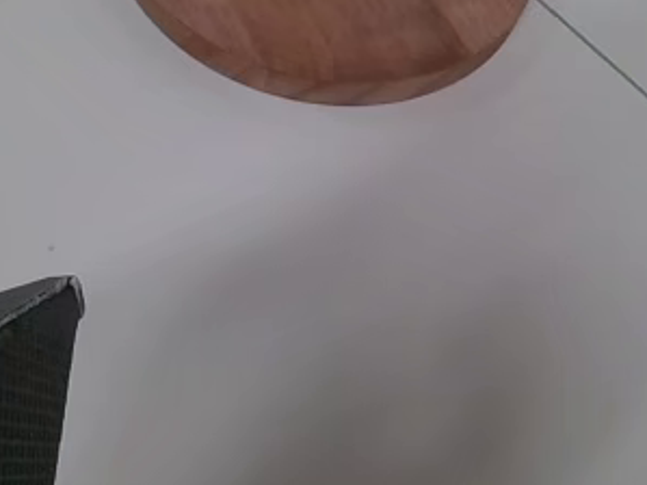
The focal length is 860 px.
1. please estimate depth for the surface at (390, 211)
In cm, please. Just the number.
22.3
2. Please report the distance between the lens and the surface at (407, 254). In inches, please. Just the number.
8.5
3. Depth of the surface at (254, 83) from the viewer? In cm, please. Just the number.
23.3
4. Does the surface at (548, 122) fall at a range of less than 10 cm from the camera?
No
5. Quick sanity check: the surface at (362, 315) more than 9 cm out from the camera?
Yes
